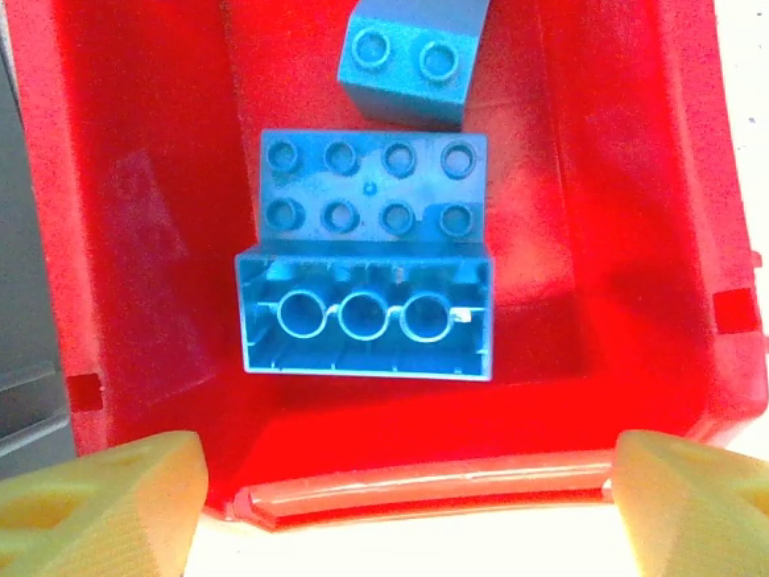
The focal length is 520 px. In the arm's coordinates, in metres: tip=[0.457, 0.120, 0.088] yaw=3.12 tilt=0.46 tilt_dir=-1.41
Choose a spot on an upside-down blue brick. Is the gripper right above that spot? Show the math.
Upside-down blue brick: pixel (364, 314)
Going straight down, the gripper lands at: (426, 376)
Gap right in the image ≈ -0.014 m
Gap up in the image ≈ 0.022 m
Image right, in the arm's axes = (cos(yaw), sin(yaw)) = (cos(3.12), sin(3.12)) = (-1.000, 0.022)
Image up, in the arm's axes = (-sin(yaw), cos(yaw)) = (-0.022, -1.000)
Move = gap right × image right + gap up × image up = -0.014 × (-1.000, 0.022) + 0.022 × (-0.022, -1.000) = (0.014, -0.022) m
Target = tip + move = (0.457, 0.120) + (0.014, -0.022) = (0.471, 0.098) m
Distance to move = √(0.014² + (-0.022)²) = 0.026 m
Lined up (within 0.02 m)? 0.026 ≥ 0.02, so no
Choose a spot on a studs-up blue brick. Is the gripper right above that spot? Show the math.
Studs-up blue brick: pixel (372, 182)
Going straight down, the gripper lands at: (426, 376)
Gap right in the image ≈ -0.013 m
Gap up in the image ≈ 0.057 m
Image right, in the arm's axes = (cos(yaw), sin(yaw)) = (cos(3.12), sin(3.12)) = (-1.000, 0.022)
Image up, in the arm's axes = (-sin(yaw), cos(yaw)) = (-0.022, -1.000)
Move = gap right × image right + gap up × image up = -0.013 × (-1.000, 0.022) + 0.057 × (-0.022, -1.000) = (0.012, -0.057) m
Target = tip + move = (0.457, 0.120) + (0.012, -0.057) = (0.469, 0.063) m
Distance to move = √(0.012² + (-0.057)²) = 0.058 m
Lined up (within 0.02 m)? 0.058 ≥ 0.02, so no
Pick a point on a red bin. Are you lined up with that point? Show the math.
Red bin: pixel (122, 141)
Going straight down, the gripper lands at: (426, 376)
Gap right in the image ≈ -0.058 m
Gap up in the image ≈ 0.060 m
Image right, in the arm's axes = (cos(yaw), sin(yaw)) = (cos(3.12), sin(3.12)) = (-1.000, 0.022)
Image up, in the arm's axes = (-sin(yaw), cos(yaw)) = (-0.022, -1.000)
Move = gap right × image right + gap up × image up = -0.058 × (-1.000, 0.022) + 0.060 × (-0.022, -1.000) = (0.057, -0.061) m
Target = tip + move = (0.457, 0.120) + (0.057, -0.061) = (0.514, 0.059) m
Distance to move = √(0.057² + (-0.061)²) = 0.083 m
Lined up (within 0.02 m)? 0.083 ≥ 0.02, so no
